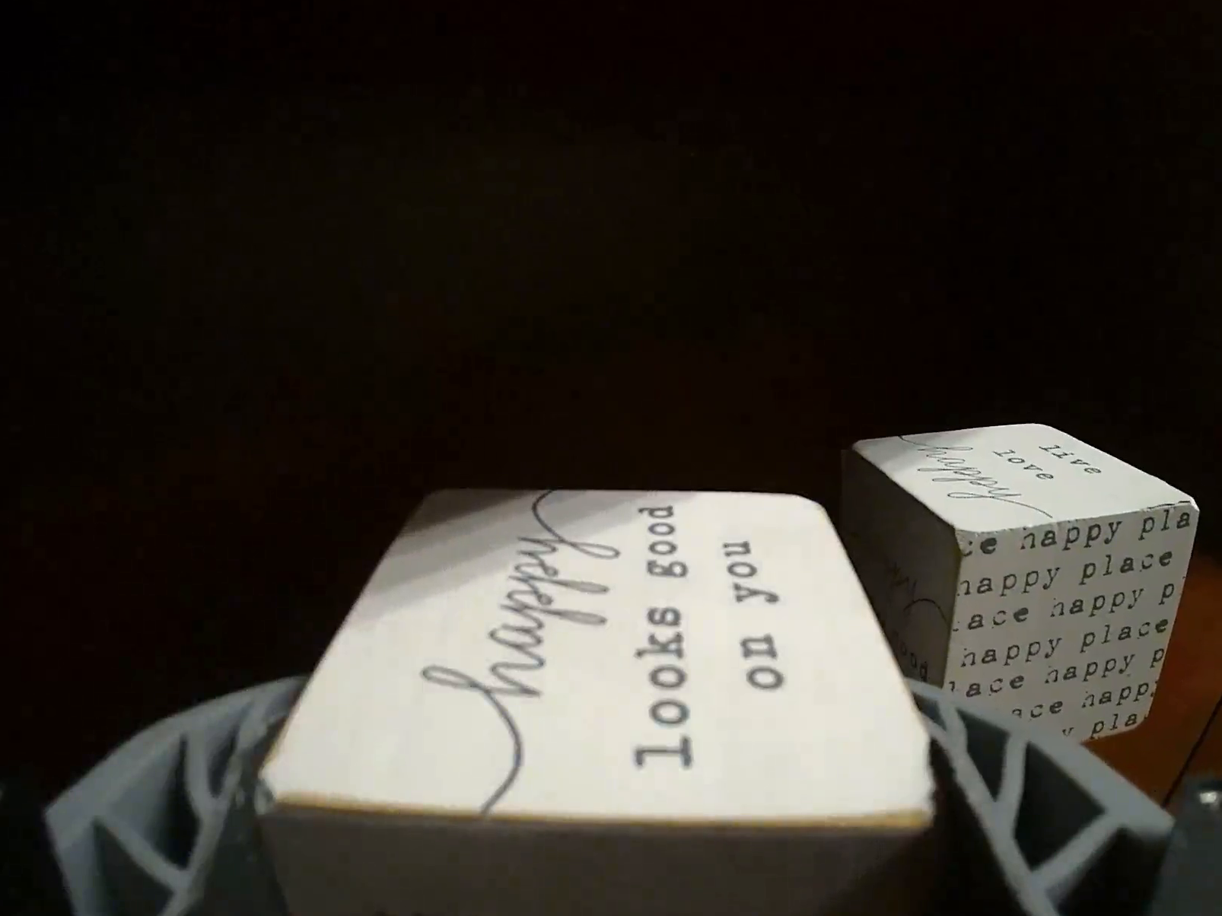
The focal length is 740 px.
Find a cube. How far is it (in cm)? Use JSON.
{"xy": [593, 771], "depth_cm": 8.4}
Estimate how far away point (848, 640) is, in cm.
10.7
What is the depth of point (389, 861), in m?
0.081
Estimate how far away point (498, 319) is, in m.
0.341
